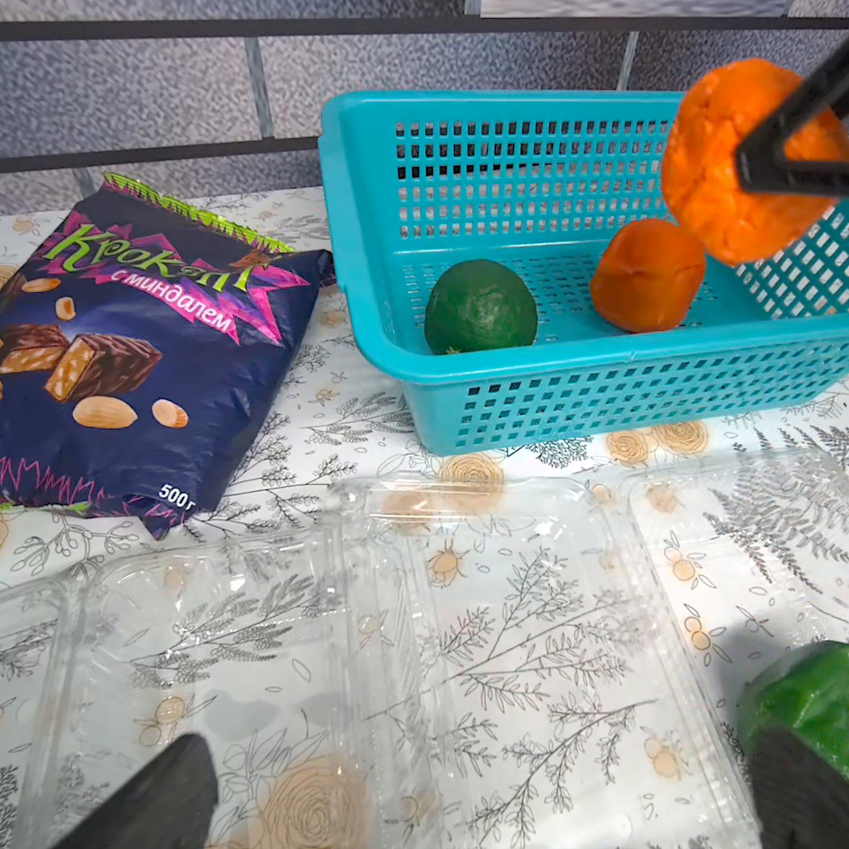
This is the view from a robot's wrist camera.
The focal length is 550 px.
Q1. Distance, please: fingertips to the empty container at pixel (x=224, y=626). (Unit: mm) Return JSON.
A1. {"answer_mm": 210}

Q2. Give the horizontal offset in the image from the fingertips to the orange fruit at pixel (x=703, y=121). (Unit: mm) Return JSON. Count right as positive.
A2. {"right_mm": 80}

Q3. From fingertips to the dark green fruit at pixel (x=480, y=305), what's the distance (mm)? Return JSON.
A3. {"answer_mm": 251}

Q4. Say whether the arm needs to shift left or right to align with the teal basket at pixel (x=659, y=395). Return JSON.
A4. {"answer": "right"}

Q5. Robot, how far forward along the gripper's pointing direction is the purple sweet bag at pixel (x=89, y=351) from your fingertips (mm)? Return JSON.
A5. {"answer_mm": 205}

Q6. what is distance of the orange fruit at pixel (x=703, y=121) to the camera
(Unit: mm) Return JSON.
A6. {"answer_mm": 195}

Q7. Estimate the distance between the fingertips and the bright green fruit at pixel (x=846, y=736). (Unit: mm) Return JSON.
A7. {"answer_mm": 181}

